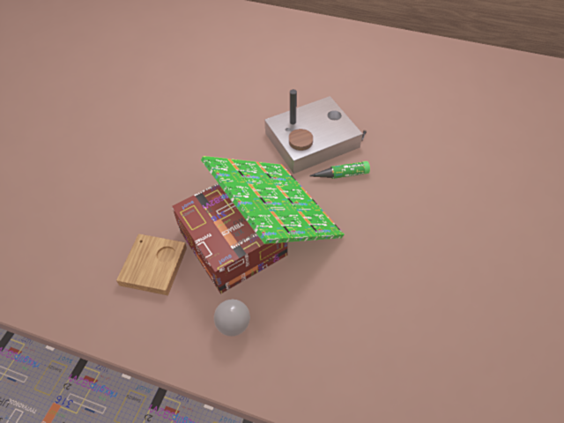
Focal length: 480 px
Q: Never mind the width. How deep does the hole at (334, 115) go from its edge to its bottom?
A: About 0.017 metres.
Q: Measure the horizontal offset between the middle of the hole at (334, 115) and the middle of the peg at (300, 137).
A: About 0.079 metres.
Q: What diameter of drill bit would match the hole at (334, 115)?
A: About 0.023 metres.
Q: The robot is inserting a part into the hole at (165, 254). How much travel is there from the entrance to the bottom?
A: About 0.005 metres.
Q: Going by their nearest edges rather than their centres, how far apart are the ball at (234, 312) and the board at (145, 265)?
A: About 0.073 metres.
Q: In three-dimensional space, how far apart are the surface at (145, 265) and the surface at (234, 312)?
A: About 0.147 metres.
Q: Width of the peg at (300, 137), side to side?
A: About 0.037 metres.
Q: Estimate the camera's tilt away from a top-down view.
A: About 36°.
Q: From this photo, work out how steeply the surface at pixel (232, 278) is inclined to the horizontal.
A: About 90°.
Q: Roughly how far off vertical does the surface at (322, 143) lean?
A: About 89°.
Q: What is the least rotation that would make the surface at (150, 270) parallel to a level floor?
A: About 0°.
